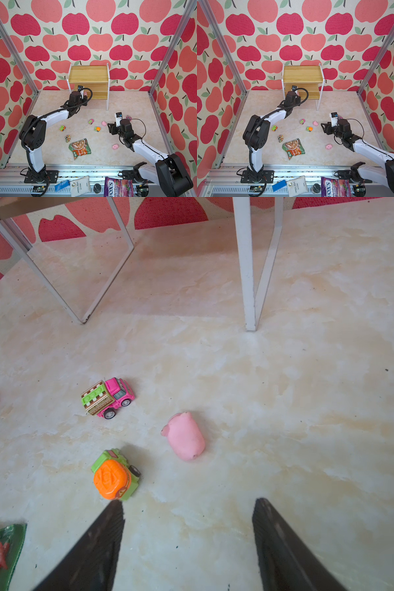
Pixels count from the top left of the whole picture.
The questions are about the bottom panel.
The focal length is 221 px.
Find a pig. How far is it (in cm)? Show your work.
Location: (184, 436)
Opposite edges: (171, 418), (199, 455)
Span in pixels = √((199 - 171)² + (455 - 418)²) = 46 px
True span ≈ 4.1 cm
Depth = focal length × true span / span in pixels = 221 × 4.1 / 46 = 19.7 cm
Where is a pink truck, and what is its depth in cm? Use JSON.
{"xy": [108, 398], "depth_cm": 24.2}
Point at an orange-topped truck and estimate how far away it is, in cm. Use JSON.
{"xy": [115, 474], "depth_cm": 18.7}
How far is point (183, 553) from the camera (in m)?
0.177
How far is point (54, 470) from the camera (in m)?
0.249
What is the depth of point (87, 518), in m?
0.212
